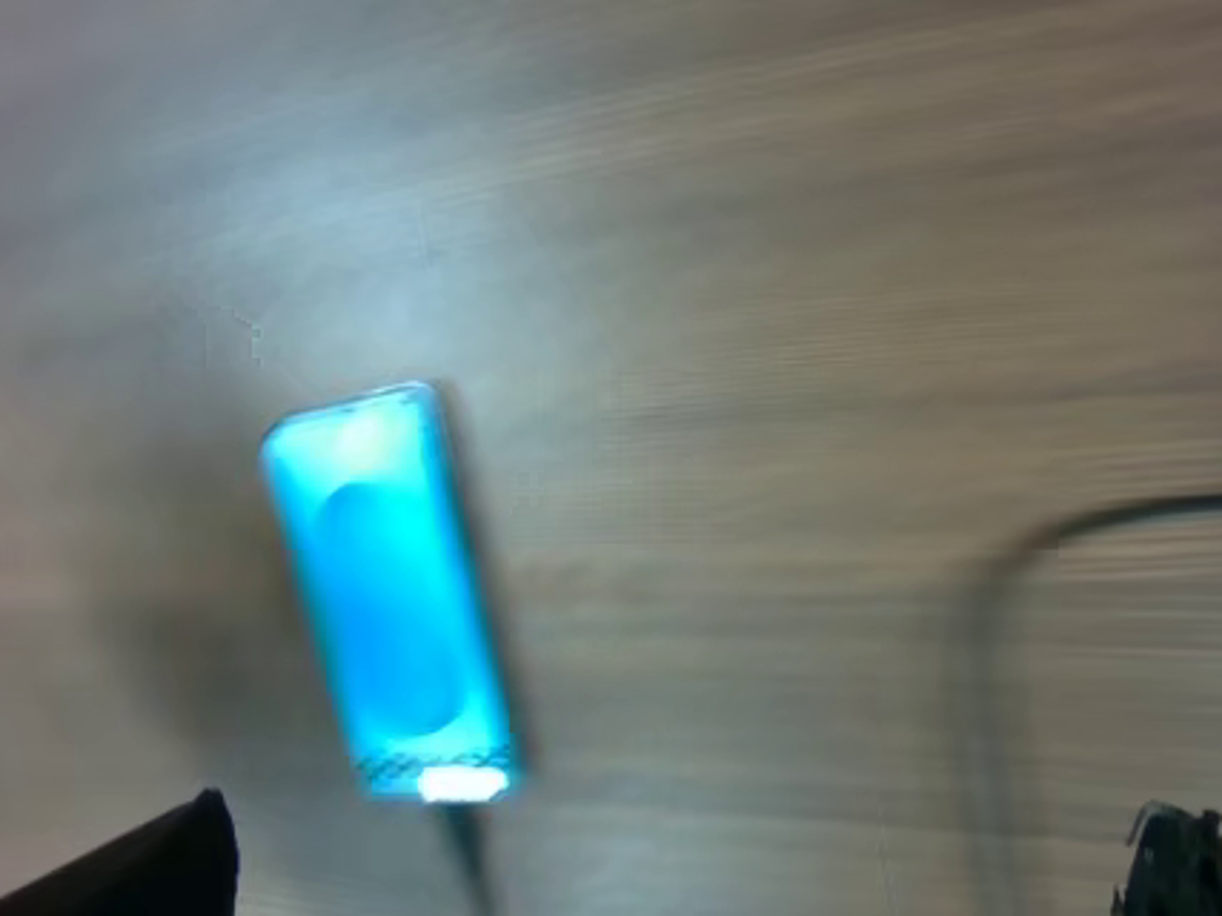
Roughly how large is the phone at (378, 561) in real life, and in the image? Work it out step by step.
Actual size ≈ 14.7 cm
Edges: (344, 402), (431, 799)
Apparent size = √((431 - 344)² + (799 - 402)²) = 406 px
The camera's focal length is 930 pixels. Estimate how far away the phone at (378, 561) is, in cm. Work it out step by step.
Depth = focal length · actual size / apparent size = 930 · 14.7 / 406 = 33.7 cm
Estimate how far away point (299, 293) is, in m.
0.321
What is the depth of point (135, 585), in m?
0.374
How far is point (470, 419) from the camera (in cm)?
31.2
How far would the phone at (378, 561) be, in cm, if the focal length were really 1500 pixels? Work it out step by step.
Depth = focal length · actual size / apparent size = 1500 · 14.7 / 406 = 54.3 cm
